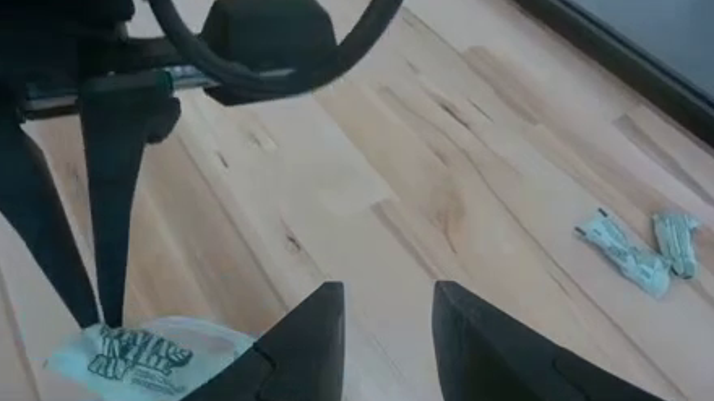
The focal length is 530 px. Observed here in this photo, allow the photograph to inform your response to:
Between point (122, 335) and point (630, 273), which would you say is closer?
point (122, 335)

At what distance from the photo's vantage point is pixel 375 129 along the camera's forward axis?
0.371 m

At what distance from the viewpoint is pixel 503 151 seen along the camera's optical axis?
0.369 m

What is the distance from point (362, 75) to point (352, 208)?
0.127m

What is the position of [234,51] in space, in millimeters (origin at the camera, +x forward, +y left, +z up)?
(168, 39, 47)

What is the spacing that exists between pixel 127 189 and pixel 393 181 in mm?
199

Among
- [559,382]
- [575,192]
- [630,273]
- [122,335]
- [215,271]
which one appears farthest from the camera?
[575,192]

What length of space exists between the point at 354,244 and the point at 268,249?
0.164 ft

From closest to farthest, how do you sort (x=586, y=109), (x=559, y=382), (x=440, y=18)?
(x=559, y=382) < (x=586, y=109) < (x=440, y=18)

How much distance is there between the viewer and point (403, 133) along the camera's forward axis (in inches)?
14.56

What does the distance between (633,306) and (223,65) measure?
0.263 metres

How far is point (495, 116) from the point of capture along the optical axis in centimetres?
39.0

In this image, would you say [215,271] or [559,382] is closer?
[559,382]

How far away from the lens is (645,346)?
0.288m

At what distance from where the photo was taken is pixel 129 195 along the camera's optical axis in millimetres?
171

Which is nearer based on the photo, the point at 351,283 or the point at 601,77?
the point at 351,283

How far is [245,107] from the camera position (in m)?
0.372

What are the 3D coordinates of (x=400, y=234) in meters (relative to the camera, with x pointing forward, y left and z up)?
(0.318, -0.026, -0.020)

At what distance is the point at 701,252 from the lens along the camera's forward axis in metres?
0.330

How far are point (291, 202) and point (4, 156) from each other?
185 millimetres

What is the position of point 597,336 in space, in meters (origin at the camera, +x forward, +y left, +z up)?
(0.289, -0.131, -0.074)

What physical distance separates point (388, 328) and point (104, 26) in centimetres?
19.5

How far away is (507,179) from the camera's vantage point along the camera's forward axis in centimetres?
35.3
